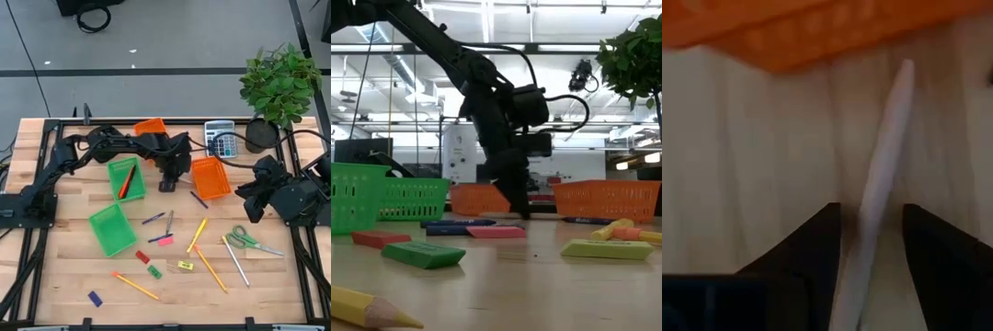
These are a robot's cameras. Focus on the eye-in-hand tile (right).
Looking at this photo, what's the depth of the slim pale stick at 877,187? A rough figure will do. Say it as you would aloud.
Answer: ten centimetres
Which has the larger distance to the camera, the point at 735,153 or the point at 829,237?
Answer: the point at 735,153
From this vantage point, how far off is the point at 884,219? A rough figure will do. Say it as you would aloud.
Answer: ten centimetres
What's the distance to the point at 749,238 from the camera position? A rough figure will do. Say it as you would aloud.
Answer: ten centimetres
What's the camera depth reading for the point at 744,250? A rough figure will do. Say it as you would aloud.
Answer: ten centimetres
